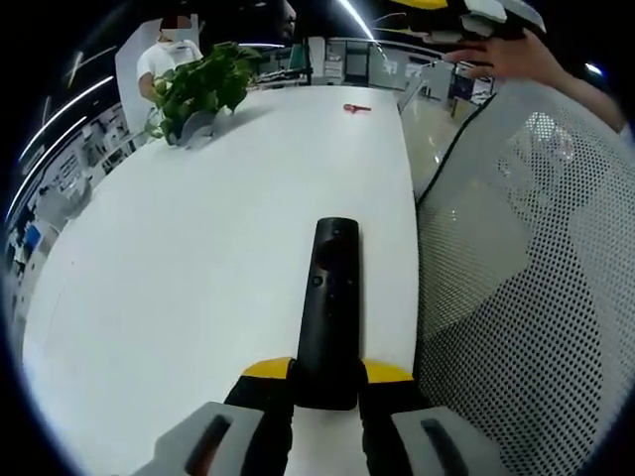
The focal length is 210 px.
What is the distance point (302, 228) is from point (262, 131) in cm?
35.6

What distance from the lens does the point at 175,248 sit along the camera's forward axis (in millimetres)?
189

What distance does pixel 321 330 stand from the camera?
0.383ft

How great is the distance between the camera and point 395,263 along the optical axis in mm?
175

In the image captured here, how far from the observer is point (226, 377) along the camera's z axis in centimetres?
11.5

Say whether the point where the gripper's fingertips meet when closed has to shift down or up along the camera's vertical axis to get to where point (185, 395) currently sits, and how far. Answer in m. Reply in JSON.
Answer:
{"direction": "down", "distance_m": 0.054}

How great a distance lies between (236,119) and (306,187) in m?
0.53

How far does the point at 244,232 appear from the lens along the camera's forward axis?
201mm

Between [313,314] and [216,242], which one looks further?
[216,242]

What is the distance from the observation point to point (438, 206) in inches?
8.08

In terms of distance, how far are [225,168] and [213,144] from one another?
176 millimetres

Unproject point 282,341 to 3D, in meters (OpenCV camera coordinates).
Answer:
(-0.032, 0.061, 0.135)

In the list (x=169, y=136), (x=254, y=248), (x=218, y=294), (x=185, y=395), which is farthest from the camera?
(x=169, y=136)

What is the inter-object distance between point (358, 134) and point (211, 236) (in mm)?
341

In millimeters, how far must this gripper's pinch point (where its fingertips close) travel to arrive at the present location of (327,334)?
10

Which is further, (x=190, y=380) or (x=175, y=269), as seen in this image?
(x=175, y=269)

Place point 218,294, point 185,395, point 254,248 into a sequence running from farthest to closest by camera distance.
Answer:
point 254,248 > point 218,294 > point 185,395

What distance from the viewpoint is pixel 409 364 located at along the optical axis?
4.80 inches

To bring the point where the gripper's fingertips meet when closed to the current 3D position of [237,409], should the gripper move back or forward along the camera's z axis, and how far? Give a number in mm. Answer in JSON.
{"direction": "back", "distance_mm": 69}

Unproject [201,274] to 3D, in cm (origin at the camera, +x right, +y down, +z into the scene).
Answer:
(-11.8, 1.8, 16.9)

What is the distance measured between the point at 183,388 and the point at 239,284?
102 millimetres

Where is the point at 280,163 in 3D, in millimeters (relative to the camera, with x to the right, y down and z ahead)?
(-74, -139, 292)

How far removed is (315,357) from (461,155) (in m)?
0.24

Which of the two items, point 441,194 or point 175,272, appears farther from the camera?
point 441,194

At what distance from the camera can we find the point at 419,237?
0.21m

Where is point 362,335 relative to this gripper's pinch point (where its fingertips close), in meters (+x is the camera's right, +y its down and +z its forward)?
(0.026, 0.006, 0.012)

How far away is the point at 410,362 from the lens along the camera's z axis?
12.3cm
